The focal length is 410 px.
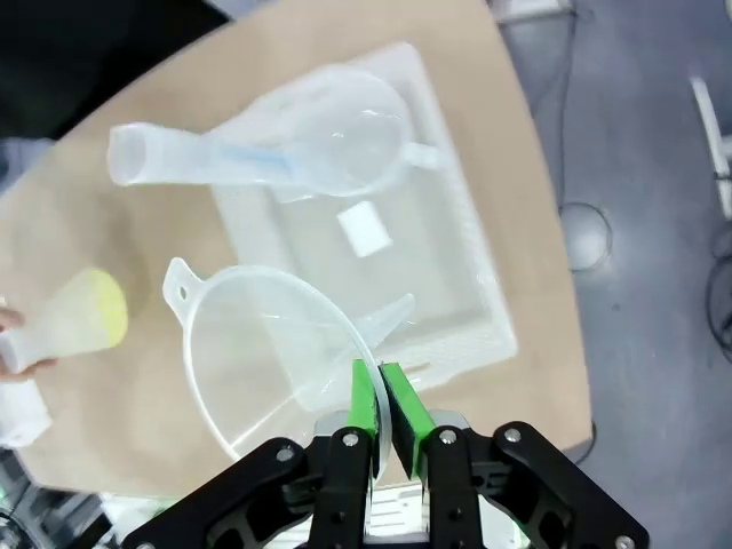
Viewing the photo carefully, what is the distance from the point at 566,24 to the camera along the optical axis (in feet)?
3.384

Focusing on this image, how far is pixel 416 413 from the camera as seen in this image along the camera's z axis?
130 mm

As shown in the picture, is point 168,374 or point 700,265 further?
point 700,265

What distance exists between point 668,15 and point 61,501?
3538 millimetres

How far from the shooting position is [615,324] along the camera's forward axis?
1.175 metres

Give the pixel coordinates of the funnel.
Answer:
(269,342)

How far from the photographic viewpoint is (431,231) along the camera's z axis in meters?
0.408

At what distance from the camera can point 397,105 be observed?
0.356 metres

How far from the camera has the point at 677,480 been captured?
3.931ft

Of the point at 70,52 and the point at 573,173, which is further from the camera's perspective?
the point at 573,173

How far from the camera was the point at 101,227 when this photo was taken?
486mm

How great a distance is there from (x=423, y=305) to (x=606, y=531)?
35.3 cm

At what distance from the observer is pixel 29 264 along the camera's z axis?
0.534 metres

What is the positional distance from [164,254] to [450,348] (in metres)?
0.358

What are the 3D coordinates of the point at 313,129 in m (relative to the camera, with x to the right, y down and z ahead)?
(-0.058, -0.159, 0.409)

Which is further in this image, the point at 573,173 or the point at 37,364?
the point at 573,173

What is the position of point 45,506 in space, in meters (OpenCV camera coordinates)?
(-1.759, 1.212, 1.499)

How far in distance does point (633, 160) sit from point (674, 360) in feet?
2.266
